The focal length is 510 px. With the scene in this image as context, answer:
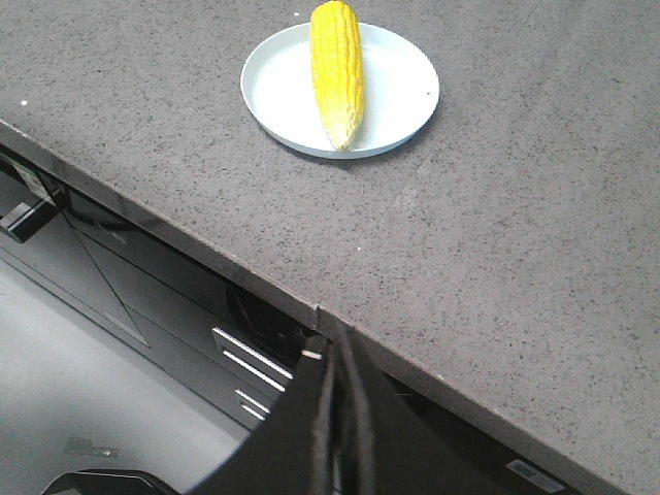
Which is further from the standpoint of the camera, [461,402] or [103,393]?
[103,393]

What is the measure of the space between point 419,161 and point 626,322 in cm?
20.3

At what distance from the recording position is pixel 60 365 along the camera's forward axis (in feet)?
3.79

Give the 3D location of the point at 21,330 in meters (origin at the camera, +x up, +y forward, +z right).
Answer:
(-0.222, 1.198, -0.714)

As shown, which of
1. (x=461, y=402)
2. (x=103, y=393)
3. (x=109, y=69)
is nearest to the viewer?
(x=461, y=402)

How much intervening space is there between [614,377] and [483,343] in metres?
0.09

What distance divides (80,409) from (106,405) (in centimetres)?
5.3

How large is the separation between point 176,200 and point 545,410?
311 mm

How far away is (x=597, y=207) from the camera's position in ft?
1.41

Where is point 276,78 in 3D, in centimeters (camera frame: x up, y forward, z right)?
(15.4, 50.0, -4.9)

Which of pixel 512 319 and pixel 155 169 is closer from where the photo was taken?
pixel 512 319

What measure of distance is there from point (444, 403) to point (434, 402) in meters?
0.01

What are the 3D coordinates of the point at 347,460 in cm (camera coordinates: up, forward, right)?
(-4.0, 9.1, 0.4)

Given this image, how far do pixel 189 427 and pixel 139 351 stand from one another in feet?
0.65

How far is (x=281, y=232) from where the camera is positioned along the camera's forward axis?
1.318 ft

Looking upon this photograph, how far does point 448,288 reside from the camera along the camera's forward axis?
0.38m

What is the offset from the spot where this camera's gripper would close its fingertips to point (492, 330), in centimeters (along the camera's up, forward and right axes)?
(-3.5, 24.5, 11.5)

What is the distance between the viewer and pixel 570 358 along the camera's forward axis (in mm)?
353

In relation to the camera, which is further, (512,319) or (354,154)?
(354,154)

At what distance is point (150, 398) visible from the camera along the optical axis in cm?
112.2

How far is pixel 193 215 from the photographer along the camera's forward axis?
40.8cm

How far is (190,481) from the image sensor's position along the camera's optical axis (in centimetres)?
103.5

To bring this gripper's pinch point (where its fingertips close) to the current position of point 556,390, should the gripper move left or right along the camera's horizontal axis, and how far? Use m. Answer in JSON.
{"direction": "right", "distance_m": 0.149}

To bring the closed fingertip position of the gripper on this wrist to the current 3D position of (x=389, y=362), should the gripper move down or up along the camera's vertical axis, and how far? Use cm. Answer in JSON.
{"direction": "down", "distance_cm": 6.0}

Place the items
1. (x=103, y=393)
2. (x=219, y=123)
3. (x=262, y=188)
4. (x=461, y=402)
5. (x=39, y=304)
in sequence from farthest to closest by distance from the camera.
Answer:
(x=39, y=304) → (x=103, y=393) → (x=219, y=123) → (x=262, y=188) → (x=461, y=402)

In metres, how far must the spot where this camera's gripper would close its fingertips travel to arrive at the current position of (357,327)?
0.25

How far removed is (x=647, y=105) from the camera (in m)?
0.51
